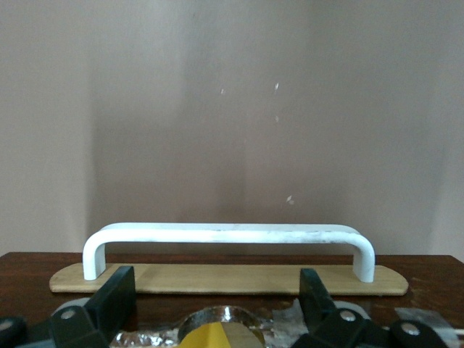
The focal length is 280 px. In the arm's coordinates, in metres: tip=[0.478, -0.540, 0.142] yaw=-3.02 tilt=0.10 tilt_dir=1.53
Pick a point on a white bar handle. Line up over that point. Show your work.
White bar handle: at (254, 233)
Spot straight below the gripper: (216, 283)
Gap right in the picture ≈ 0.023 m
Gap up in the picture ≈ 0.022 m
Picture right, in the arm's axes = (cos(yaw), sin(yaw)) = (cos(-3.02), sin(-3.02)) = (-0.993, -0.121)
Picture up, in the arm's axes = (-sin(yaw), cos(yaw)) = (0.121, -0.993)
Move = gap right × picture right + gap up × picture up = 0.023 × (-0.993, -0.121) + 0.022 × (0.121, -0.993) = (-0.020, -0.025) m
Target = tip + move = (0.478, -0.540) + (-0.020, -0.025) = (0.458, -0.565) m
Distance to move = √((-0.020)² + (-0.025)²) = 0.032 m
Lined up already (within 0.02 m)? 0.032 ≥ 0.02, so no
